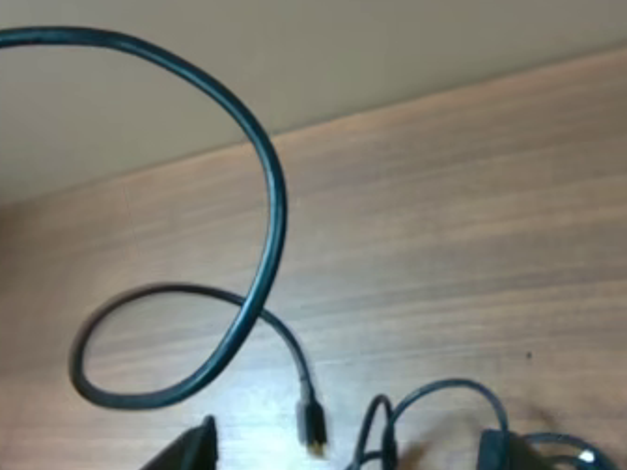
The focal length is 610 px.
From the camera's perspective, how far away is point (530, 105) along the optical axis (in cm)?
54.7

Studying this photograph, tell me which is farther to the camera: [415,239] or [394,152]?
[394,152]

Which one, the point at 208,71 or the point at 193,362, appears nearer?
the point at 193,362

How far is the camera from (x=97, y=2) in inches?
22.81

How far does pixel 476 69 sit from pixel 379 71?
9.6 centimetres

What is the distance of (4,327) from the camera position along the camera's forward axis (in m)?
0.780

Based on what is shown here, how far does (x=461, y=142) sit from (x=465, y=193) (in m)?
0.058

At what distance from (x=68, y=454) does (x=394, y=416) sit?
356mm

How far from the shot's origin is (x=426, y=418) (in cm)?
45.1

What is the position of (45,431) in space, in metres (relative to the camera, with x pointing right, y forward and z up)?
(-0.279, 0.649, -0.206)

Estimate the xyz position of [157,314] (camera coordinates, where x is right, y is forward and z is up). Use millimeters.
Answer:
(-163, 653, -84)

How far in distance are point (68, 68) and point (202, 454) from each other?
0.662m

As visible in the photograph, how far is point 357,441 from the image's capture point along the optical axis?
1.539 ft

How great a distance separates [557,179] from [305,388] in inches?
10.88

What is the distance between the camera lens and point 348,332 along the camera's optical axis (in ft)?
1.718

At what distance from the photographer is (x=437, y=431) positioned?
0.442m

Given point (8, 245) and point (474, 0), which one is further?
point (8, 245)

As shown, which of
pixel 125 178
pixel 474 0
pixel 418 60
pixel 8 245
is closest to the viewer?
pixel 474 0

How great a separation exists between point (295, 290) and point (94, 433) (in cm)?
25.0

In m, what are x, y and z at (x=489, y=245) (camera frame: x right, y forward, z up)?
(0.148, 0.497, -0.009)

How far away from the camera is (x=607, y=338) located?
1.357 feet

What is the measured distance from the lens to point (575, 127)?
51.0 cm

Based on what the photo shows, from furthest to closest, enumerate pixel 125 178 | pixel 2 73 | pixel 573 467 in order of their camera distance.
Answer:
1. pixel 125 178
2. pixel 2 73
3. pixel 573 467
